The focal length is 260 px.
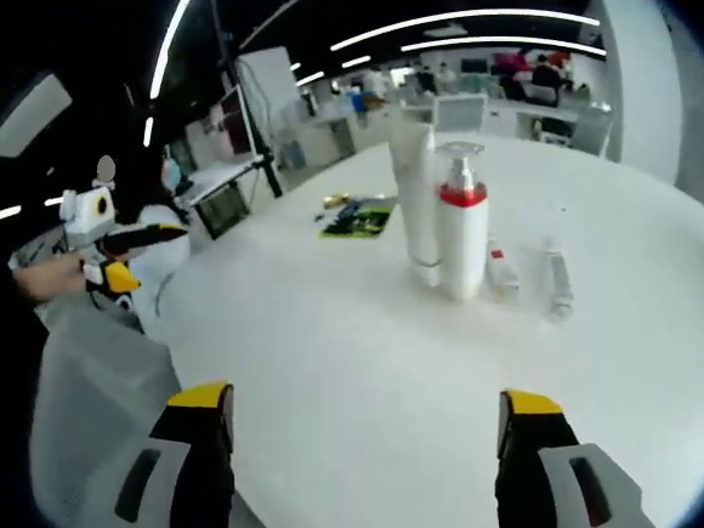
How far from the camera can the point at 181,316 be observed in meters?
0.391

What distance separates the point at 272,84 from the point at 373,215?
186.58 inches

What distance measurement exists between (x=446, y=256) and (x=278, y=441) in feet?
0.797

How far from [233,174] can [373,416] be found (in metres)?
0.717

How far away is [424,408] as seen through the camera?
0.187 metres

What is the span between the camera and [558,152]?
0.589 metres

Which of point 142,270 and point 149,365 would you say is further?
point 142,270

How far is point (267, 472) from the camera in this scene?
164 millimetres

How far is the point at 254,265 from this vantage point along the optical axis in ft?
1.481

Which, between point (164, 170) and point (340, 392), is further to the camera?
point (164, 170)

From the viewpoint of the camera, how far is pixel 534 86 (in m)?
2.133

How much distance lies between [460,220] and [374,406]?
0.179 m

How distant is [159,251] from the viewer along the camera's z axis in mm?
573

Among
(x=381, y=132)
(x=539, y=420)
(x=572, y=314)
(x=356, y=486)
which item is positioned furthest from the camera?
(x=381, y=132)

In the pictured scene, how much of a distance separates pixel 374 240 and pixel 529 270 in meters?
0.238

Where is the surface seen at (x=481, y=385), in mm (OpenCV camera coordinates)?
(113, 105, 186)

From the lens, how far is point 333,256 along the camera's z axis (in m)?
0.402

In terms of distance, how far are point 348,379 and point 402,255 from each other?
0.195 metres

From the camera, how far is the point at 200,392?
0.085 metres

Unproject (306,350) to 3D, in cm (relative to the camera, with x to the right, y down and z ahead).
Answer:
(-5.1, 9.5, 27.1)

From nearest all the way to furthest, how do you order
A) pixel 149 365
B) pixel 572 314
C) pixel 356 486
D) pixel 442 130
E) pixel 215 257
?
1. pixel 356 486
2. pixel 572 314
3. pixel 149 365
4. pixel 215 257
5. pixel 442 130

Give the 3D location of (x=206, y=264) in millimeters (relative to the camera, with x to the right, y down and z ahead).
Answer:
(-333, -3, 525)

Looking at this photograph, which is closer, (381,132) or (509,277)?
(509,277)
